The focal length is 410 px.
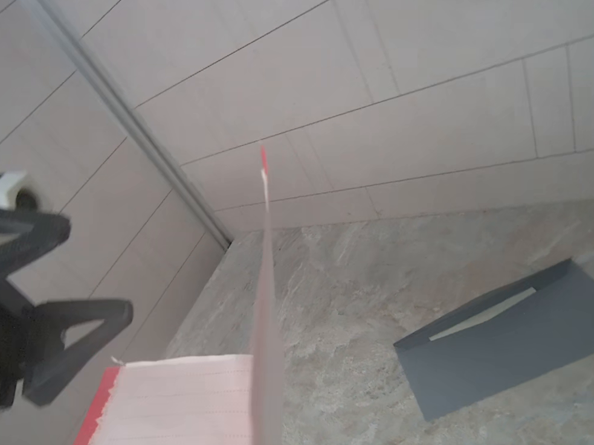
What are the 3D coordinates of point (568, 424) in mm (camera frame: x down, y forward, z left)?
(181, 381, -256)

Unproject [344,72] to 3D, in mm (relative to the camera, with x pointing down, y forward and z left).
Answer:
(-177, 582, -58)

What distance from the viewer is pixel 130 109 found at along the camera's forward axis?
814 mm

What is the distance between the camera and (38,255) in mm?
187

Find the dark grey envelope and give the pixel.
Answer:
(518, 346)

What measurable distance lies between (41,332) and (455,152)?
53.4 centimetres

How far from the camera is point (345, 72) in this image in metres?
0.581

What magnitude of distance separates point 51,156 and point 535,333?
2.534ft

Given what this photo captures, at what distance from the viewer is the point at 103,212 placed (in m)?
0.768

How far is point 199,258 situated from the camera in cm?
92.6

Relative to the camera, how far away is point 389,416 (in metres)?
0.468

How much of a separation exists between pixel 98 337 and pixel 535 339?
0.445 meters

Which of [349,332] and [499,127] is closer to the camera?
[499,127]

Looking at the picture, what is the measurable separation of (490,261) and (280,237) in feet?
1.355

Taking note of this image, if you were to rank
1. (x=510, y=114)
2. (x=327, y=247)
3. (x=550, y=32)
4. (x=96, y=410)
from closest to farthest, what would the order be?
(x=96, y=410), (x=550, y=32), (x=510, y=114), (x=327, y=247)

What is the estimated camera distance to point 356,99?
0.603 meters

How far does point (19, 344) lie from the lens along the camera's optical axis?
0.239 meters

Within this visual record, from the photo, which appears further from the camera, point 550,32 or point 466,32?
point 466,32
